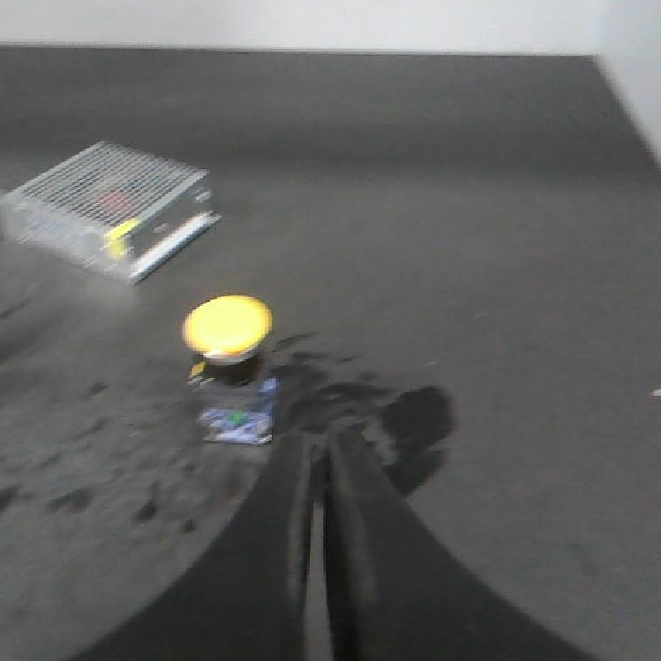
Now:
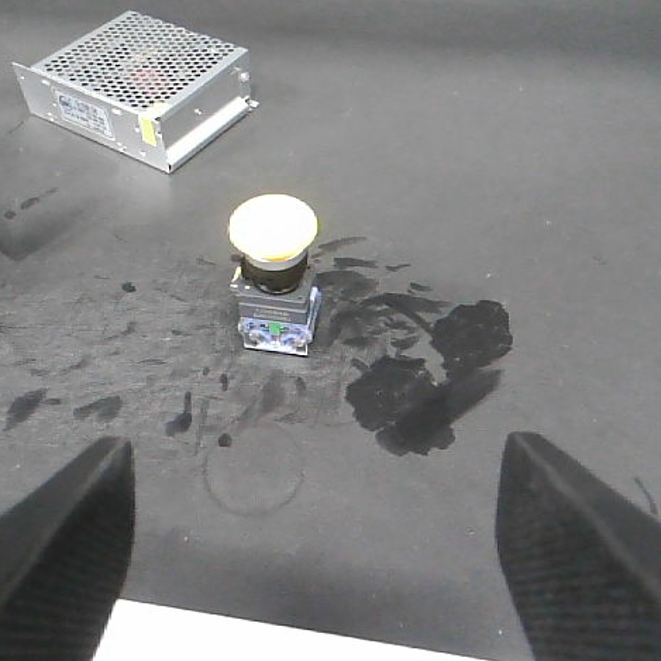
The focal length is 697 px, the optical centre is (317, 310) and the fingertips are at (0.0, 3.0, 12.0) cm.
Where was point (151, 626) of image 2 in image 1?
out of view
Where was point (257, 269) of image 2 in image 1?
[215, 364]
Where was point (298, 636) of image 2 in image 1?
out of view
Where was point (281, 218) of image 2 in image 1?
[235, 315]
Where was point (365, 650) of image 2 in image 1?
out of view
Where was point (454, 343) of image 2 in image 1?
[401, 426]
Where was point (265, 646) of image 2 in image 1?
out of view
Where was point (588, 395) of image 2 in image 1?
[527, 469]
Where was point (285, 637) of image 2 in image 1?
out of view
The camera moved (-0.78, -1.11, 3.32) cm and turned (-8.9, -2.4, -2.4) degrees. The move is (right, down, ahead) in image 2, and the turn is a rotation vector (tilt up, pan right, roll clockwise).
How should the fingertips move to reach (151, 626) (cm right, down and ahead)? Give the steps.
In image 1: out of view, so can't triangulate
Depth ≈ 24.5 cm
Right of the camera = (x − centre x) × depth / focal length = (151 − 317) × 24.5 / 697 = -5.8 cm
Down from the camera = (y − centre y) × depth / focal length = (626 − 310) × 24.5 / 697 = 11.1 cm
Offset = (right, down, depth) − fingertips = (-5.8, 11.1, 24.5) − (0.0, 3.0, 12.0) = (-5.8, 8.1, 12.5) cm
Between the fingers? no
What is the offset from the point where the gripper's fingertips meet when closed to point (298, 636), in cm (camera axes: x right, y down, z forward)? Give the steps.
In image 1: out of view, so can't triangulate
Depth ≈ 24.2 cm
Right of the camera = (x − centre x) × depth / focal length = (298 − 317) × 24.2 / 697 = -0.7 cm
Down from the camera = (y − centre y) × depth / focal length = (636 − 310) × 24.2 / 697 = 11.3 cm
Offset = (right, down, depth) − fingertips = (-0.7, 11.3, 24.2) − (0.0, 3.0, 12.0) = (-0.7, 8.3, 12.2) cm
Between the fingers? no
